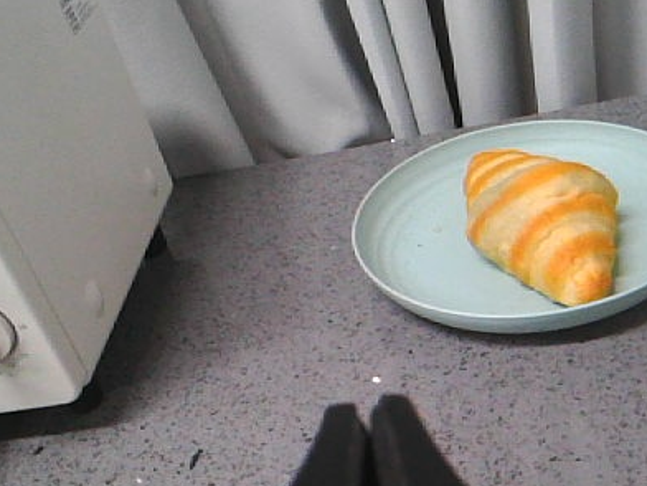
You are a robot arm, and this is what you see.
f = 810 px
> Camera-to-spot at pixel <509, 351> range? Use a full sentence.
Measured from the camera, the spot at pixel <509, 351> is 39.8 cm away.
> Camera-to-spot at pixel <319, 422> range? Use a full sentence.
Measured from the camera, the spot at pixel <319, 422> is 39.1 cm away.
> Camera-to-spot at pixel <568, 414> range? Use a full sentence.
Measured from the camera, the spot at pixel <568, 414> is 35.6 cm away.
> Camera-to-spot at pixel <182, 318> range? Use a full sentence.
Measured from the camera, the spot at pixel <182, 318> is 49.1 cm away.
> Camera-to-spot at pixel <444, 19> range? Use a full sentence.
Measured from the camera, the spot at pixel <444, 19> is 59.3 cm away.
> Camera-to-spot at pixel <596, 128> range? Use a full sentence.
Measured from the camera, the spot at pixel <596, 128> is 51.6 cm away.
> Under 100 cm from the camera, the spot at pixel <80, 38>? Yes or no?
yes
> how far between the spot at pixel <80, 38> and the spot at pixel <182, 318>
Use a full sentence.
Between the spot at pixel <80, 38> and the spot at pixel <182, 318>, the distance is 16.9 cm.
